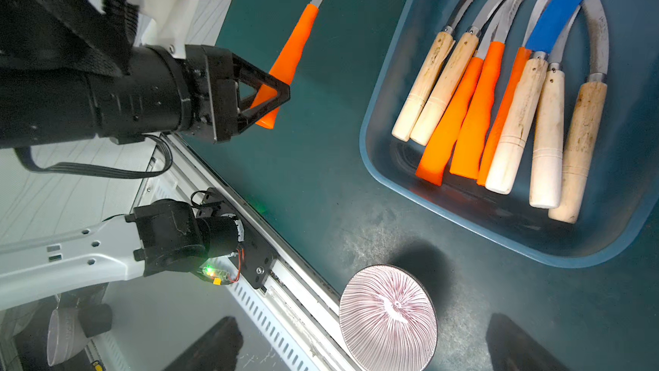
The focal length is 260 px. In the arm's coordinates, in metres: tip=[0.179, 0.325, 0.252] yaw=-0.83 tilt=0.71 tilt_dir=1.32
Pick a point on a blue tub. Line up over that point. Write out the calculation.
Blue tub: at (642, 1)
Going straight down, the gripper lands at: (442, 255)
Gap right in the image ≈ 0.196 m
Gap up in the image ≈ 0.237 m
Image right, in the arm's axes = (cos(yaw), sin(yaw)) = (cos(-0.83), sin(-0.83)) = (0.675, -0.738)
Image up, in the arm's axes = (-sin(yaw), cos(yaw)) = (0.738, 0.675)
Move = gap right · image right + gap up · image up = 0.196 · (0.675, -0.738) + 0.237 · (0.738, 0.675) = (0.307, 0.015) m
Target = tip + move = (0.179, 0.325) + (0.307, 0.015) = (0.486, 0.340) m
Length of the move = √(0.307² + 0.015²) = 0.307 m
Lined up before moving (within 0.02 m)? 0.307 ≥ 0.02, so no
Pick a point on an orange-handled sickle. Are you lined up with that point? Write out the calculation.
Orange-handled sickle: at (434, 160)
Going straight down, the gripper lands at: (442, 255)
Gap right in the image ≈ -0.001 m
Gap up in the image ≈ 0.104 m
Image right, in the arm's axes = (cos(yaw), sin(yaw)) = (cos(-0.83), sin(-0.83)) = (0.675, -0.738)
Image up, in the arm's axes = (-sin(yaw), cos(yaw)) = (0.738, 0.675)
Move = gap right · image right + gap up · image up = -0.001 · (0.675, -0.738) + 0.104 · (0.738, 0.675) = (0.076, 0.071) m
Target = tip + move = (0.179, 0.325) + (0.076, 0.071) = (0.255, 0.396) m
Length of the move = √(0.076² + 0.071²) = 0.104 m
Lined up (within 0.02 m)? 0.104 ≥ 0.02, so no
